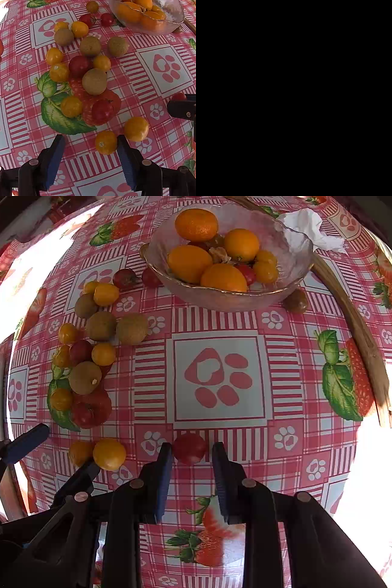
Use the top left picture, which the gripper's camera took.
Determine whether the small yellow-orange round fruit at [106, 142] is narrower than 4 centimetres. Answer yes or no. yes
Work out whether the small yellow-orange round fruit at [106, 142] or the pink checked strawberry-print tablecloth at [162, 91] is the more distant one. the pink checked strawberry-print tablecloth
